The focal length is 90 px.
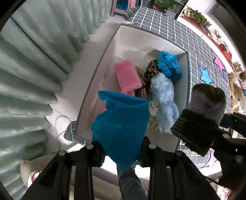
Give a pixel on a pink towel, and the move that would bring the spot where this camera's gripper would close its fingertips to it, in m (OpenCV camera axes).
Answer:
(127, 75), offset (0.015, -0.097, 0.062)

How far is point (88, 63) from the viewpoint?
81.7 centimetres

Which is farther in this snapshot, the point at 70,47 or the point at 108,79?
the point at 70,47

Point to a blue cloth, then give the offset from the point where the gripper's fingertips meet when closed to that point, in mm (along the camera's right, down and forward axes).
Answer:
(169, 64), offset (118, -132, 63)

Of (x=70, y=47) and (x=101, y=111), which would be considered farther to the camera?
(x=70, y=47)

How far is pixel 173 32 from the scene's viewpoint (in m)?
0.303

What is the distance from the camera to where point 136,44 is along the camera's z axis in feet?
0.800

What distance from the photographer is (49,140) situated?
70.9cm

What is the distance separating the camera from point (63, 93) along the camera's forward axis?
771 millimetres

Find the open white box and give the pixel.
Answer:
(95, 83)

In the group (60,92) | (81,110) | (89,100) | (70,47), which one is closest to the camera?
(81,110)

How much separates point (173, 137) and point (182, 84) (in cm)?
12.9

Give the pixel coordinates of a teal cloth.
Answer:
(121,123)

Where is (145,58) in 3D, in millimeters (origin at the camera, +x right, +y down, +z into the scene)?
(80, -148, 270)

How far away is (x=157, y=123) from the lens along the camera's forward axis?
0.742 feet

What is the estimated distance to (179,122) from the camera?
0.067m

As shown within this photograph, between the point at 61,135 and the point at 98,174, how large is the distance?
0.508 meters

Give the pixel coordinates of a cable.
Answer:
(56, 125)

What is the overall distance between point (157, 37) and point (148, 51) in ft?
0.232

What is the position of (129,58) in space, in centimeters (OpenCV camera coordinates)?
(2.7, -14.2, 26.5)

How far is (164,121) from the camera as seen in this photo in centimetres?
17.2

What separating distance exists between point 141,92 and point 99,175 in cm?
89.9
